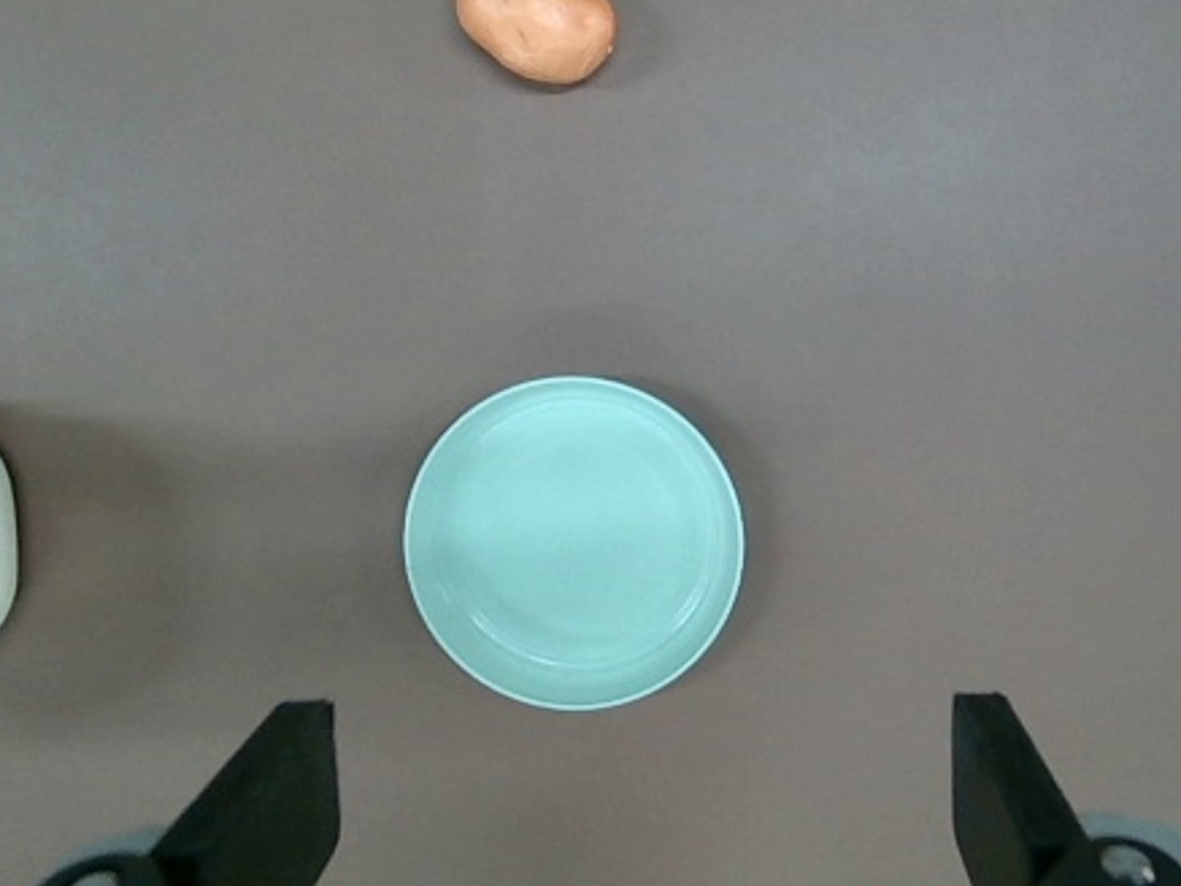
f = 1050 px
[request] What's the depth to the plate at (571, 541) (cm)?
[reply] 62.6 centimetres.
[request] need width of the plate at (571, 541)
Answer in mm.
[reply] 200 millimetres.
